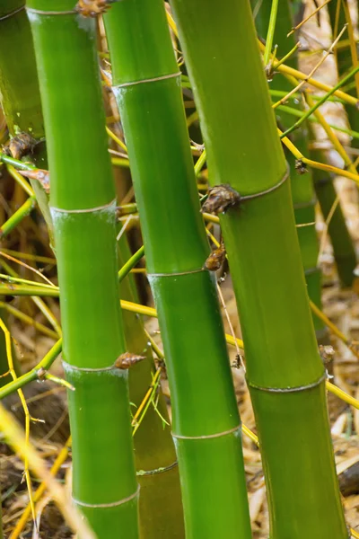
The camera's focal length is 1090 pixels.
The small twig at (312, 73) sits 4.4 feet from the camera.
